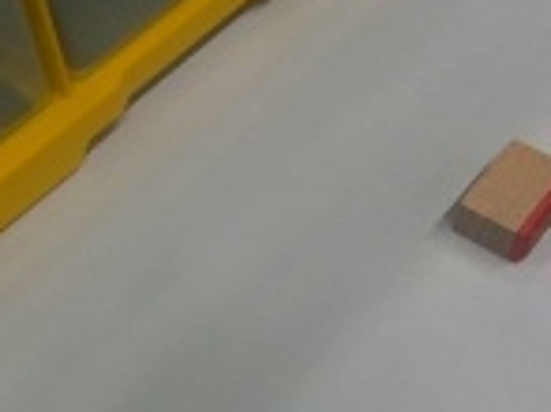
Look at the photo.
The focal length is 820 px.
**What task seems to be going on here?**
Possibly picking up or moving an object.

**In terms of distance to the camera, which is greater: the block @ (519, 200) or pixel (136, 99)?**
Pixel (136, 99).

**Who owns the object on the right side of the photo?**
Can't tell from the photo.

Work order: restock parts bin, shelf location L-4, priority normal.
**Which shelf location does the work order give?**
L-4

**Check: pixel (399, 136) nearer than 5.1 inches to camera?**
Nope.

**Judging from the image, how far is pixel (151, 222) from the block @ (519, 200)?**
4.8 inches.

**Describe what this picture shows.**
A small tan block with a red side lies on a pale grey surface, with part of a yellow frame or bin at the upper left.

